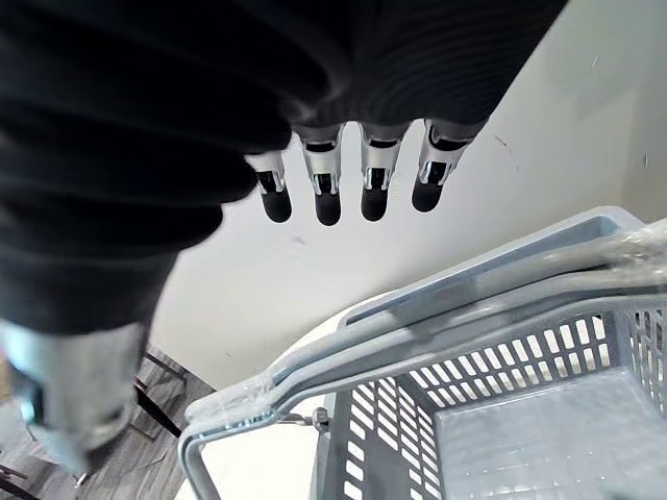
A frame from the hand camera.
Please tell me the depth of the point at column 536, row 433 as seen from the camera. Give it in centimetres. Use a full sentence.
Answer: The point at column 536, row 433 lies at roughly 36.3 centimetres from the camera.
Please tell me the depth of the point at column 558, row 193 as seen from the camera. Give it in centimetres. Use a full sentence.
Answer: The point at column 558, row 193 lies at roughly 57.0 centimetres from the camera.
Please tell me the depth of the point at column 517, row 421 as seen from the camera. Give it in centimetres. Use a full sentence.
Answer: The point at column 517, row 421 lies at roughly 38.3 centimetres from the camera.
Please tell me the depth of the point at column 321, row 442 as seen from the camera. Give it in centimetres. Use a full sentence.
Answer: The point at column 321, row 442 lies at roughly 26.6 centimetres from the camera.
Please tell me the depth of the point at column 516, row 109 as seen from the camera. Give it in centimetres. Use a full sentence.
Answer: The point at column 516, row 109 lies at roughly 50.4 centimetres from the camera.
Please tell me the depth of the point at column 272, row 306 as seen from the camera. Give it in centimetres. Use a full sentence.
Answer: The point at column 272, row 306 lies at roughly 80.2 centimetres from the camera.
